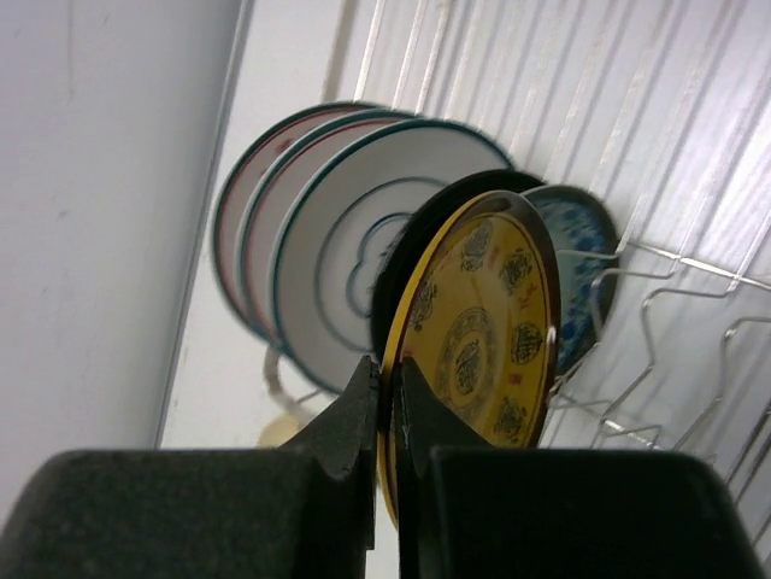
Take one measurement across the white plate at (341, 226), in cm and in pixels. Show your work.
True size ≈ 15.0 cm
Edge pixels: (283, 342), (449, 123)
Apparent size = sqrt((449 - 283)^2 + (342 - 123)^2) = 275 px
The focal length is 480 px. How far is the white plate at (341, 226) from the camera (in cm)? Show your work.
Depth = focal length * true size / apparent size = 480 * 15.0 / 275 = 26.2 cm
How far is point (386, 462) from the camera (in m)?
0.124
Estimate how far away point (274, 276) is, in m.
0.244
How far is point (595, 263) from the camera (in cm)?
28.0
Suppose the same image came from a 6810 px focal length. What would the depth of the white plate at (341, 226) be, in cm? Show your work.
Depth = focal length * true size / apparent size = 6810 * 15.0 / 275 = 371.5 cm
